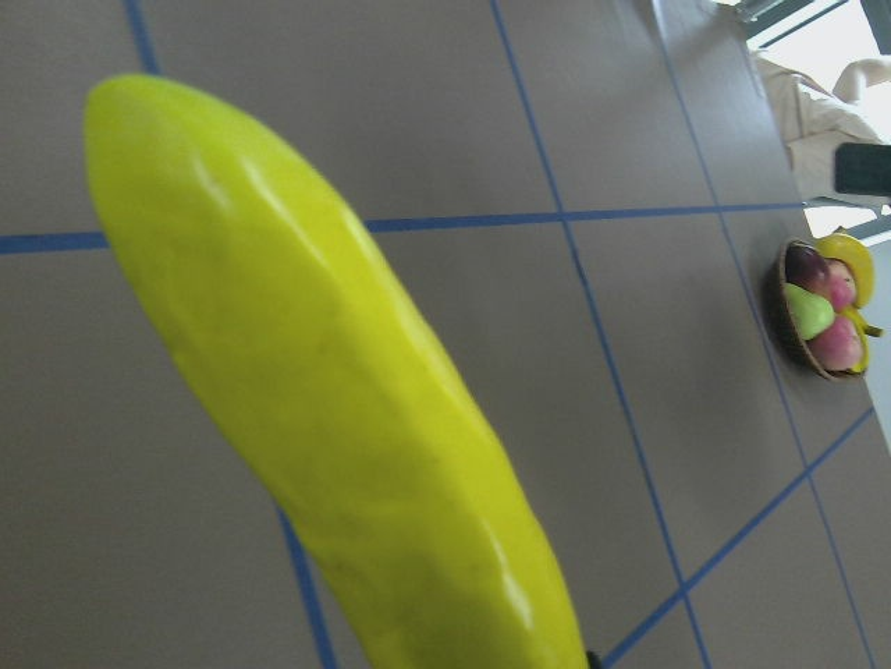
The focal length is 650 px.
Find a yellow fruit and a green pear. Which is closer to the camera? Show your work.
Yellow fruit: pixel (273, 300), depth ≈ 11.9 cm
Green pear: pixel (812, 310), depth ≈ 94.3 cm
Depths: 11.9 < 94.3
Answer: yellow fruit
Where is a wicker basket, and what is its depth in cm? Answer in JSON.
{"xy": [794, 344], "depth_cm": 97.5}
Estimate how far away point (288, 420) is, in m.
0.126
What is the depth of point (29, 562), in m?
0.311
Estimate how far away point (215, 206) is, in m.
0.118
